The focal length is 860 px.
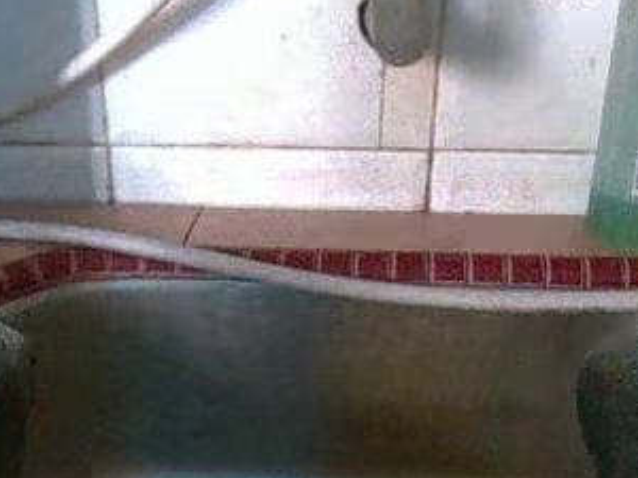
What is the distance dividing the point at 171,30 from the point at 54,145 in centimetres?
9.8

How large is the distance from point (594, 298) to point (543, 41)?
5.69 inches

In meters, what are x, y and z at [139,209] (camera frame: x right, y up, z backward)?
(-0.107, 0.018, -0.502)

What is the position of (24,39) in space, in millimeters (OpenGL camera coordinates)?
(-168, 113, -480)

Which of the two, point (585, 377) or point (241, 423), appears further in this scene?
point (241, 423)

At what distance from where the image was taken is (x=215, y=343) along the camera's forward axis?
44.5 cm

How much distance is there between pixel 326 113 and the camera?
490 millimetres

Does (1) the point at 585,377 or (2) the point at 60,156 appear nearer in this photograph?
(1) the point at 585,377

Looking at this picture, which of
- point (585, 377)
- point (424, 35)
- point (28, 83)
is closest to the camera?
point (585, 377)

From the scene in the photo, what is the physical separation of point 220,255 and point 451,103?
0.512ft

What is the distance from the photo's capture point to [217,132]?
1.625 ft

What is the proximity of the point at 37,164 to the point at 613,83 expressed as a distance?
32.0cm

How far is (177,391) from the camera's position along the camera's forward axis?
1.487 feet

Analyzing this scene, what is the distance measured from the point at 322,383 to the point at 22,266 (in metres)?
0.168

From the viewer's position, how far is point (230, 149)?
49.8 centimetres

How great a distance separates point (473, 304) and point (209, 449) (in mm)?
164

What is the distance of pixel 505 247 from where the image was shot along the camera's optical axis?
462 millimetres

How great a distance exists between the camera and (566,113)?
0.486 metres

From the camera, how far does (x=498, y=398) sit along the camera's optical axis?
1.451 feet

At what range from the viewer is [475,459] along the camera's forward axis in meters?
0.456

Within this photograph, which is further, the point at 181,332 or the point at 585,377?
the point at 181,332

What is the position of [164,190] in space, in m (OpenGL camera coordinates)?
(-0.093, 0.029, -0.508)

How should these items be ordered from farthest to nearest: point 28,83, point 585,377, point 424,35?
point 28,83
point 424,35
point 585,377
